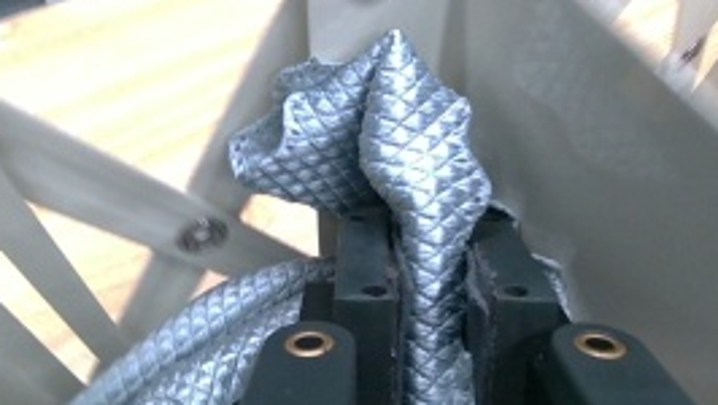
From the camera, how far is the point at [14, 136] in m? 0.079
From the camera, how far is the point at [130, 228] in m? 0.100
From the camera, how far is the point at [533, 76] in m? 0.087
